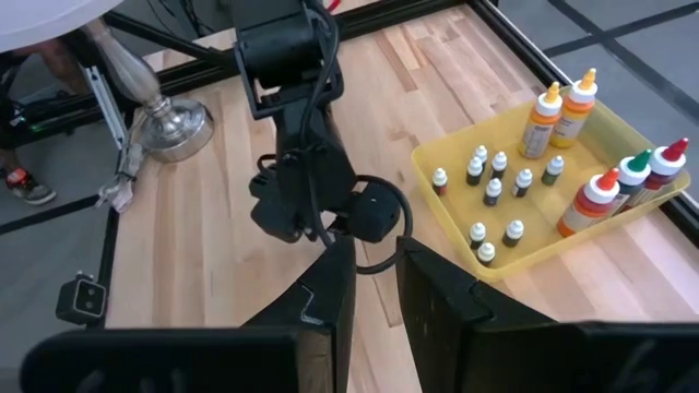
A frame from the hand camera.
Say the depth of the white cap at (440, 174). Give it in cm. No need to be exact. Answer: Depth: 46 centimetres.
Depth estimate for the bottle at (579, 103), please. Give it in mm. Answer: The camera is 440 millimetres from the bottle at (579, 103).
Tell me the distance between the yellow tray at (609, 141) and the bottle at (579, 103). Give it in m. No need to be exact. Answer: roughly 0.08 metres
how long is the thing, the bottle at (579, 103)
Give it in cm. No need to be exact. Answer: Estimated 11 centimetres.
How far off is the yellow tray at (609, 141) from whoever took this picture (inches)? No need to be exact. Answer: 18 inches, roughly.
